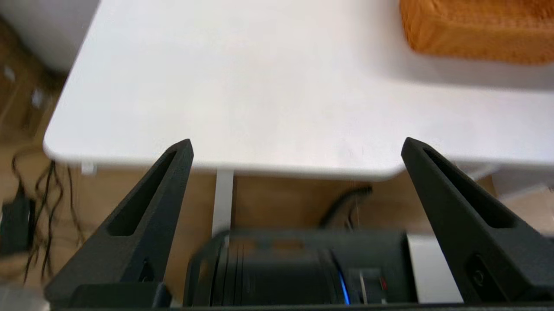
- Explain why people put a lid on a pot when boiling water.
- A lid traps heat so the water boils faster.
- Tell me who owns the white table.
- Can't tell from the photo
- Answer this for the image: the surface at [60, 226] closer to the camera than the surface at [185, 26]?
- no
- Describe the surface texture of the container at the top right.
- Woven
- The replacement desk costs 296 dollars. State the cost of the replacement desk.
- 296 dollars
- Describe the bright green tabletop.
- The tabletop is white, not green, and looks smooth and plain.
